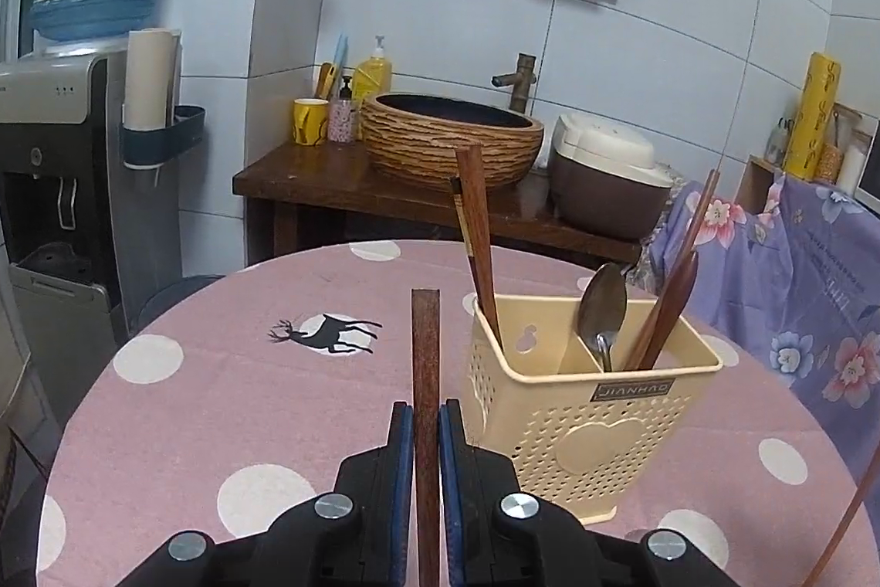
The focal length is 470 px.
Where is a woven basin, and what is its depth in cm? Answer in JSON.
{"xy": [410, 133], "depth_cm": 81.2}
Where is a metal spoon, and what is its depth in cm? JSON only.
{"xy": [603, 307], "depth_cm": 26.7}
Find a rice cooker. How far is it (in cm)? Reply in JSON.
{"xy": [607, 185], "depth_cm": 75.6}
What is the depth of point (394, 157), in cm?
86.3
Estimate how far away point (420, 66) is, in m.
1.12
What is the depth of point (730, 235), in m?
0.77
